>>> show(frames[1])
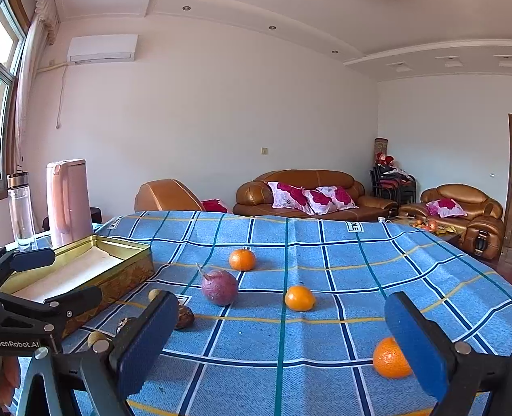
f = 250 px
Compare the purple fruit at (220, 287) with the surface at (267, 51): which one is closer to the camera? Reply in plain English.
In the depth comparison of the purple fruit at (220, 287) and the surface at (267, 51), the closer one is the purple fruit at (220, 287).
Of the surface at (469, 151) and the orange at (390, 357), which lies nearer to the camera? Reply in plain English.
Depth-wise, of the surface at (469, 151) and the orange at (390, 357), the nearer is the orange at (390, 357).
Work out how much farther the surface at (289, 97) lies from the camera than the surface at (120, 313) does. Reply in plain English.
The surface at (289, 97) is farther from the camera than the surface at (120, 313) by 296 cm.
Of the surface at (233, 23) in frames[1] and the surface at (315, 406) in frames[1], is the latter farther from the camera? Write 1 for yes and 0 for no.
0
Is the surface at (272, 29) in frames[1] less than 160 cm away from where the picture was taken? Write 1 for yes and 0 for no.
0
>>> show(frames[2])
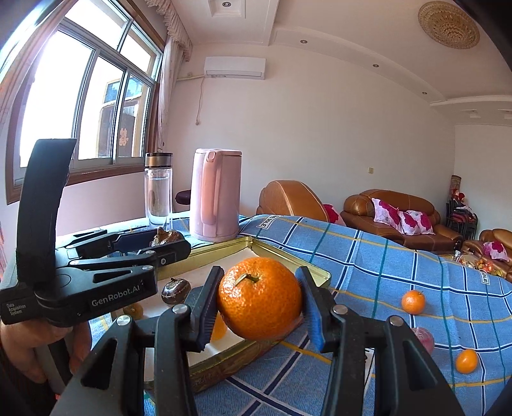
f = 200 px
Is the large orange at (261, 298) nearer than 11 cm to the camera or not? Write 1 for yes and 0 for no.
1
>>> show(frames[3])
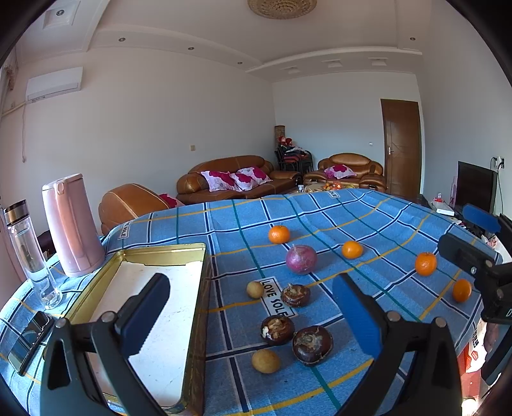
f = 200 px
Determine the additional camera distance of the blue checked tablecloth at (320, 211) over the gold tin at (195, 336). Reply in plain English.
The difference in camera distance, the blue checked tablecloth at (320, 211) minus the gold tin at (195, 336), is 36 cm.
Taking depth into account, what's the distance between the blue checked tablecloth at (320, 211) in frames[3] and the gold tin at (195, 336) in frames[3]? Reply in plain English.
distance from the blue checked tablecloth at (320, 211) in frames[3] to the gold tin at (195, 336) in frames[3] is roughly 46 cm
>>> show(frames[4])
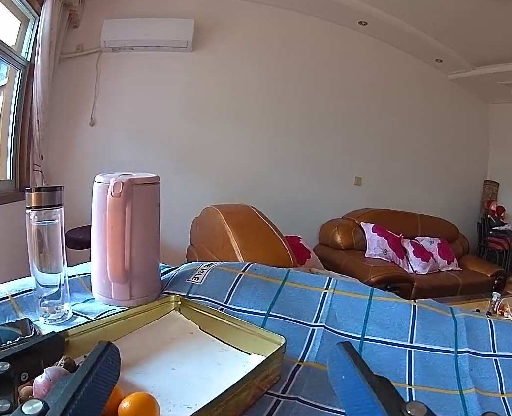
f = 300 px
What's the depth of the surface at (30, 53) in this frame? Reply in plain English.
The camera is separated from the surface at (30, 53) by 167 cm.
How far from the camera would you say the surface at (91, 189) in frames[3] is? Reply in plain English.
Relative to the camera, the surface at (91, 189) in frames[3] sits at a depth of 176 cm.
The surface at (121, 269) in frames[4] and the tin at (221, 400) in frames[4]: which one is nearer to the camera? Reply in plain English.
Of the two, the surface at (121, 269) in frames[4] and the tin at (221, 400) in frames[4], the one nearest the camera is the tin at (221, 400) in frames[4].
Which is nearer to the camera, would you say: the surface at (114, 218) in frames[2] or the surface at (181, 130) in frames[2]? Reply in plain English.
In the comparison between the surface at (114, 218) in frames[2] and the surface at (181, 130) in frames[2], the closer to the camera is the surface at (114, 218) in frames[2].
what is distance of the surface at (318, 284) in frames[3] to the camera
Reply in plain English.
Looking through the camera, the surface at (318, 284) in frames[3] is about 29 cm away.
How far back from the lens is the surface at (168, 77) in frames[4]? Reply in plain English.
The camera is separated from the surface at (168, 77) in frames[4] by 242 cm.
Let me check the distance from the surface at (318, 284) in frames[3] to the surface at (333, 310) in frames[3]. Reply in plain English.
As the crow flies, the surface at (318, 284) in frames[3] to the surface at (333, 310) in frames[3] is 6 cm.
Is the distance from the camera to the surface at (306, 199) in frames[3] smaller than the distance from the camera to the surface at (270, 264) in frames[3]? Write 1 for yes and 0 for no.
0
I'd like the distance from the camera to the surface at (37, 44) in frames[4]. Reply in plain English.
The distance from the camera to the surface at (37, 44) in frames[4] comes out to 160 cm.
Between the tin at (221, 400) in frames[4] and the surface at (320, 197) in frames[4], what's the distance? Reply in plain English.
Going straight from the tin at (221, 400) in frames[4] to the surface at (320, 197) in frames[4] covers 277 cm.
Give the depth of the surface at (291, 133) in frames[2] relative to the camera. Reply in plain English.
The camera is separated from the surface at (291, 133) in frames[2] by 239 cm.
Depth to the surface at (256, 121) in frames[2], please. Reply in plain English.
The surface at (256, 121) in frames[2] has a depth from the camera of 232 cm.
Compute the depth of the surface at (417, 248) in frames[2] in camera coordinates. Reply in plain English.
The z-distance from the camera to the surface at (417, 248) in frames[2] is 181 cm.
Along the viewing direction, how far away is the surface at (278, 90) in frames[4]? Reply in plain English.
The estimated depth of the surface at (278, 90) in frames[4] from the camera is 270 cm.
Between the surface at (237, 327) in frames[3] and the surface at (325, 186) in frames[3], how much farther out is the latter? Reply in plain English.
Relative to the camera, the surface at (325, 186) in frames[3] is deeper than the surface at (237, 327) in frames[3] by 188 cm.
